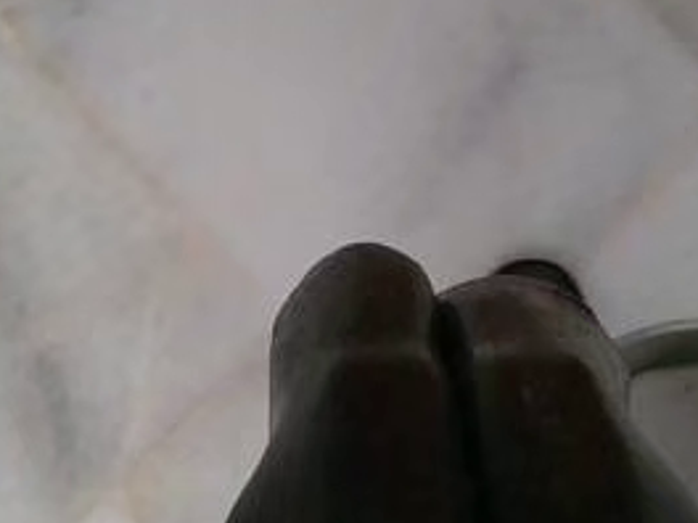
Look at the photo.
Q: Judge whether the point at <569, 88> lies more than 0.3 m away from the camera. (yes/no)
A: Yes
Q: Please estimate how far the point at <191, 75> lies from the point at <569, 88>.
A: 0.225 m
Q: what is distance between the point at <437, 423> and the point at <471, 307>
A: 0.015 m
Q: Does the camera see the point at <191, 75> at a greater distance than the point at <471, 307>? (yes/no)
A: Yes
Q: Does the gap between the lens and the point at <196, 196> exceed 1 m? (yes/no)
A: No
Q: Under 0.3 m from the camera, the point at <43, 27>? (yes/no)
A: No
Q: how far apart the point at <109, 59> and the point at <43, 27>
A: 0.047 m
